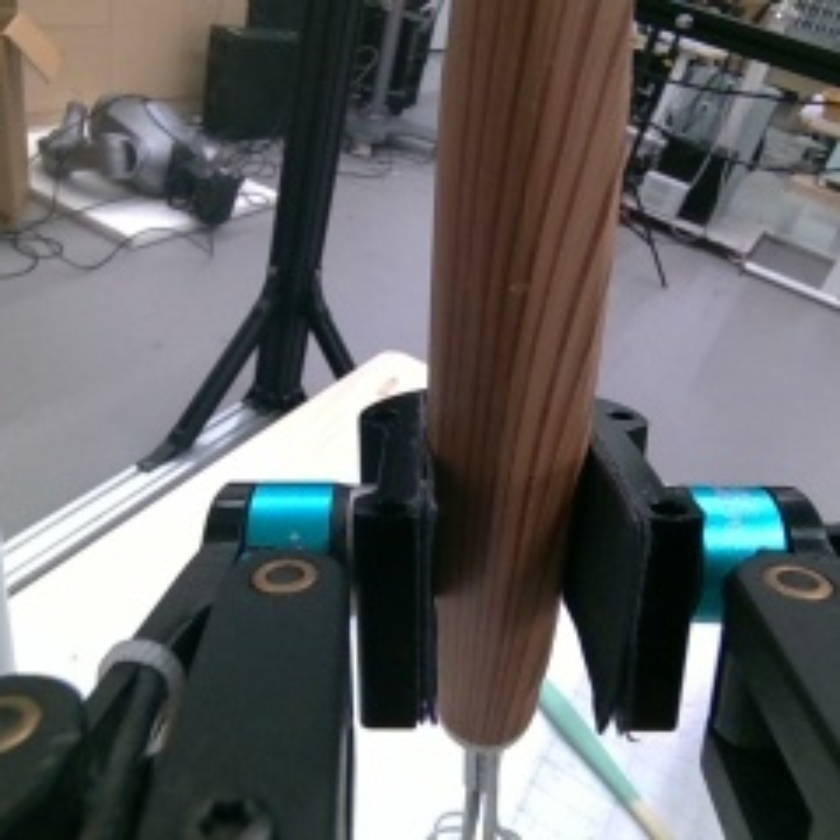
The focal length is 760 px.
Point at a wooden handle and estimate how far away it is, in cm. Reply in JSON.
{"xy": [533, 110], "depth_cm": 7.1}
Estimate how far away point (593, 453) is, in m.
0.09
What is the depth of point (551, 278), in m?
0.08
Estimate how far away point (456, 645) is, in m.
0.10
